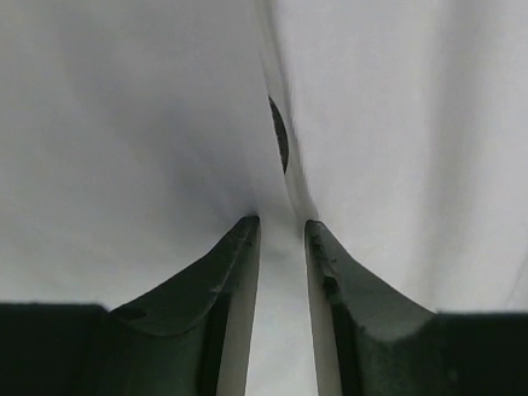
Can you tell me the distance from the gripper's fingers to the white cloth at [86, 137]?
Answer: 63 mm
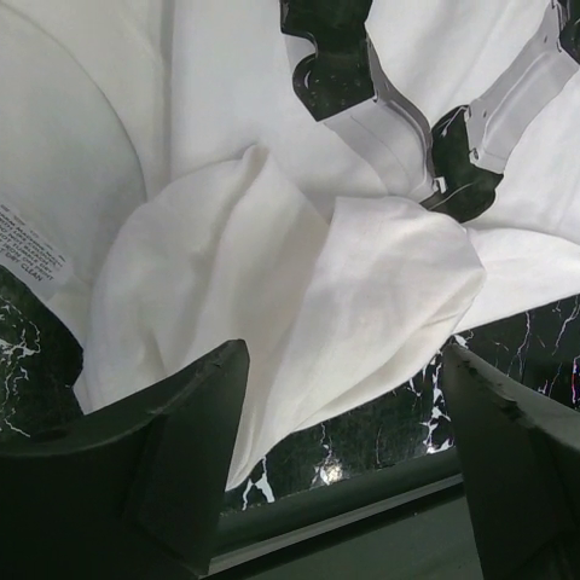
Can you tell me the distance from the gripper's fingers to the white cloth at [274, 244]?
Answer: 77 mm
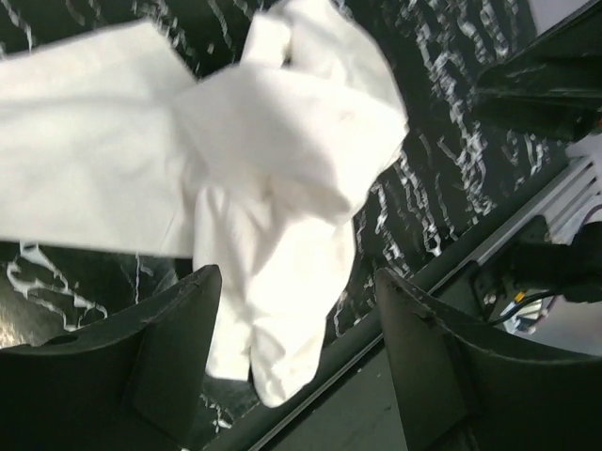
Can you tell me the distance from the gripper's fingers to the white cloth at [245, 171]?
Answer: 127 mm
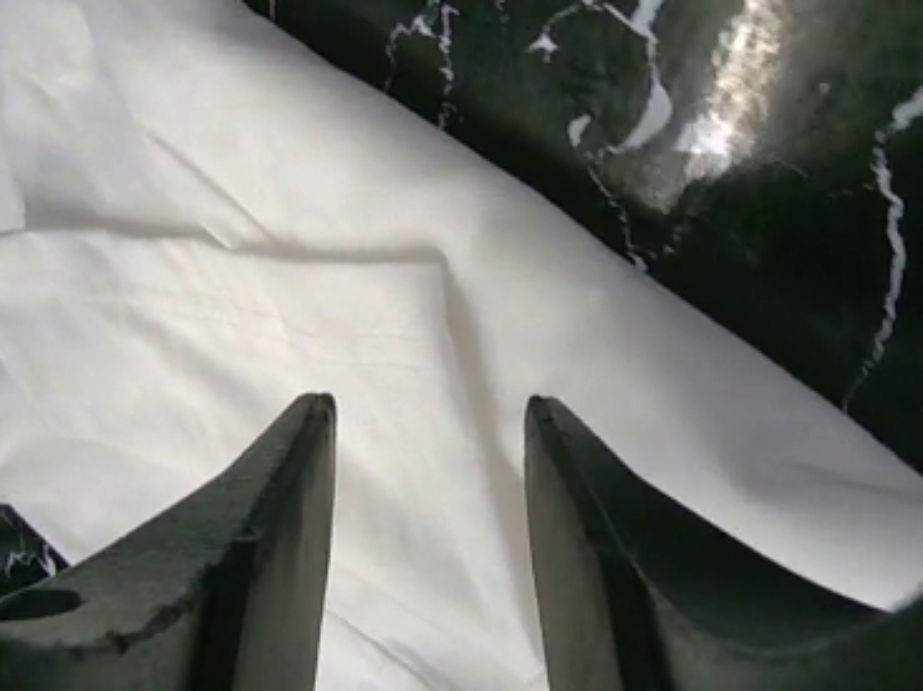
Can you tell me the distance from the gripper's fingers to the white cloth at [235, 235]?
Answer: 92 mm
